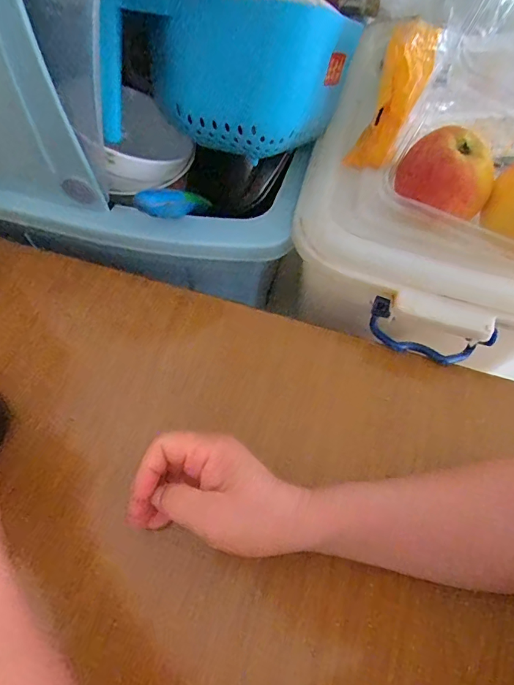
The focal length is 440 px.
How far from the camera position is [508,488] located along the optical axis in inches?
11.78

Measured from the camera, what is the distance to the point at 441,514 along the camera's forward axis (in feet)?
0.98

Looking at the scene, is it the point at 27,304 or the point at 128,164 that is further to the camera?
the point at 27,304

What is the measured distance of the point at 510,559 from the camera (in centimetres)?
29.1

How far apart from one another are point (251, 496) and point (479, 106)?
1.173ft

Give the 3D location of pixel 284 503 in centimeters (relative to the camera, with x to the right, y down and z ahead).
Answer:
(1.8, 10.3, 28.5)

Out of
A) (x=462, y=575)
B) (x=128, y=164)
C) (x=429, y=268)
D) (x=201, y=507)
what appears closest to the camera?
(x=201, y=507)

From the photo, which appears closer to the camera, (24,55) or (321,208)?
(24,55)

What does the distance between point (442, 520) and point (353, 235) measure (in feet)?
0.72

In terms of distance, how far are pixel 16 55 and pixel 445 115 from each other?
1.078ft

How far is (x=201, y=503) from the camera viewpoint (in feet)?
0.89

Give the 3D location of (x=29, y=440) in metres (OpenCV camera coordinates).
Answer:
(-0.187, 0.081, 0.366)

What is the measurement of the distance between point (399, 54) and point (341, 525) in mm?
341

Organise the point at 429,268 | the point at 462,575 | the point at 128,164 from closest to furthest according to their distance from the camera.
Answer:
the point at 462,575, the point at 429,268, the point at 128,164

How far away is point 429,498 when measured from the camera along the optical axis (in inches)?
11.91

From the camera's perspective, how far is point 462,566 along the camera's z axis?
29.7cm

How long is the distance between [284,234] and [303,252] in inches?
1.15

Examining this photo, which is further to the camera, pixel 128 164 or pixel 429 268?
pixel 128 164

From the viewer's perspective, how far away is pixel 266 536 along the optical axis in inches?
10.84

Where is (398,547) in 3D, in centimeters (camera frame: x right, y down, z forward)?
(9.6, 13.8, 30.0)

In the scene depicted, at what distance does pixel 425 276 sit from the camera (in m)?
0.35

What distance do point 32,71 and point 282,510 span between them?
1.082 ft

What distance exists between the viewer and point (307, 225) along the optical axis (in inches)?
14.90
